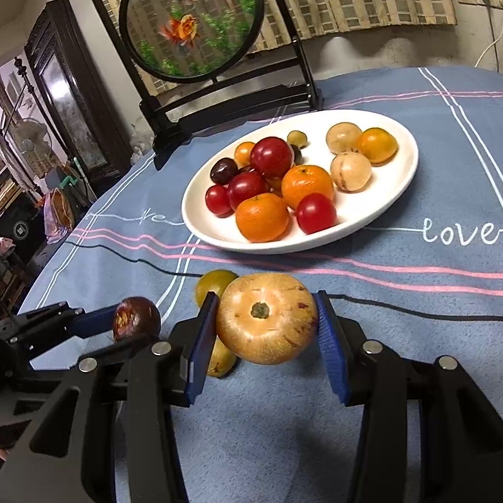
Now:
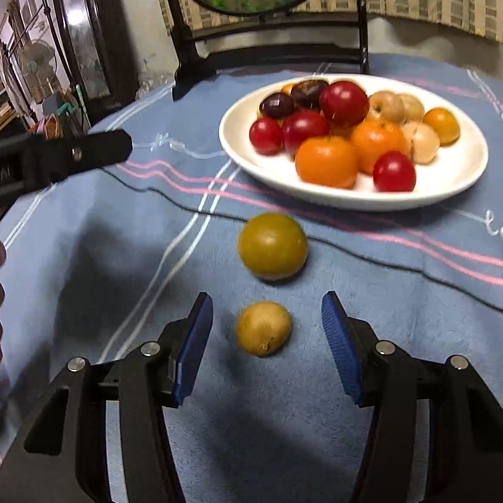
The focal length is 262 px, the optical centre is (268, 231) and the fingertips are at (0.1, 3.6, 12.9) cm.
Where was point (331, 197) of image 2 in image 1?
[264, 248]
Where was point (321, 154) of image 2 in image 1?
[251, 213]
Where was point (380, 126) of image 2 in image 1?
[301, 172]
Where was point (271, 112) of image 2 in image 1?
[218, 178]
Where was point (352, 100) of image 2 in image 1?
[274, 155]
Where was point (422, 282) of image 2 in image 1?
[345, 305]
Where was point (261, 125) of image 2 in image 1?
[212, 192]
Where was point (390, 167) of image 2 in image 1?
[308, 210]
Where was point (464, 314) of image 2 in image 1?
[387, 328]
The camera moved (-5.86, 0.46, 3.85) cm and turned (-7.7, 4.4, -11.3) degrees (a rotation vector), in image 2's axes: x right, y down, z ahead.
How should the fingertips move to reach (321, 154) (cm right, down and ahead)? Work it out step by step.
Same point in image 1: (251, 213)
Lens distortion: small
Without the rotation = (251, 213) rotated by (7.7, -4.4, 11.3) degrees = (238, 172)
Shift in x = 238 - 321 = -83 px
Pixels from centre = 238 - 268 = -30 px
Depth = (focal length * move right - pixels from centre * move ahead) / shift = (262 * (-5.86) - (-30) * 3.85) / (-83) = (-1535.32 - (-115.5)) / (-83) = -1419.82 / (-83) = 17.1 cm
Right of the camera ≈ 3.6 cm
Down from the camera ≈ -5.3 cm
From the fingertips = (right, down, depth) - fingertips = (3.6, -5.3, 17.1) - (0.1, 3.6, 12.9) = (3.5, -8.9, 4.2) cm
If I closed now, would that point be between the fingertips? no
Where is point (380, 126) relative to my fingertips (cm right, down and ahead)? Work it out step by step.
Same point in image 1: (301, 172)
Lens distortion: too large to triangulate
Depth ≈ 16.8 cm
Right of the camera ≈ 8.2 cm
Down from the camera ≈ -7.7 cm
From the fingertips = (right, down, depth) - fingertips = (8.2, -7.7, 16.8) - (0.1, 3.6, 12.9) = (8.1, -11.3, 3.9) cm
If I closed now, would that point be between the fingertips? no
